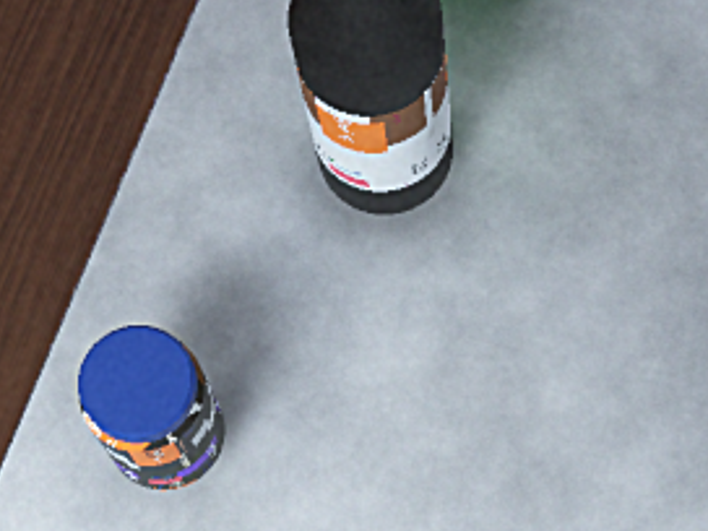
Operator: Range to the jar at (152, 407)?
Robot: 122 cm.
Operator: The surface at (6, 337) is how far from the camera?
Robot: 219 cm.
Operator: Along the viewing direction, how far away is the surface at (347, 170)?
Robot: 130 cm.
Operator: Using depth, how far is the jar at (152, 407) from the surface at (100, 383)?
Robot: 3 cm.
